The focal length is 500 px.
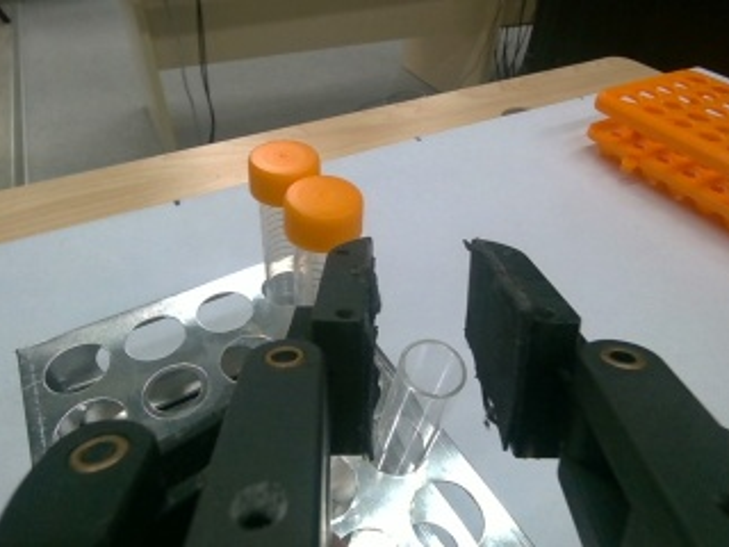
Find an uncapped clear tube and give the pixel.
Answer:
(413, 404)

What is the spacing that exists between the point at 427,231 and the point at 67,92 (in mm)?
2189

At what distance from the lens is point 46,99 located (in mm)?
1940

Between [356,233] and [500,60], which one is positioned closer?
[356,233]

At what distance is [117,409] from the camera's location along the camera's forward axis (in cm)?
14.0

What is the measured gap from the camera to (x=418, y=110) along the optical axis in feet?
1.64

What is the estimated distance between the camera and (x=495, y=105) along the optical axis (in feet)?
1.69

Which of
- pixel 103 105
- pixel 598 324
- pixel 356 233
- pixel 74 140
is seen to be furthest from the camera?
pixel 103 105

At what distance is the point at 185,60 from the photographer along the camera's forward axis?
1.38 m

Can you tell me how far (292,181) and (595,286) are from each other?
0.733 feet

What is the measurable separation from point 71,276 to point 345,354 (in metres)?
0.26

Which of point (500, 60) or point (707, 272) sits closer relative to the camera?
point (707, 272)

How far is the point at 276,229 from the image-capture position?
148 mm

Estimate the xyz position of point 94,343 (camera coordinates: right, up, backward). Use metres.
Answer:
(-0.085, -0.022, -0.156)

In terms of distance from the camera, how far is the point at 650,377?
6.6 cm

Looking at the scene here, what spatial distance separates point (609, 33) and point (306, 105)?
3.559 ft

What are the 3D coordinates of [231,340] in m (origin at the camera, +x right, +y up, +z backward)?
(-0.043, -0.022, -0.160)

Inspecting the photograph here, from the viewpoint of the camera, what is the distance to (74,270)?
0.28 m
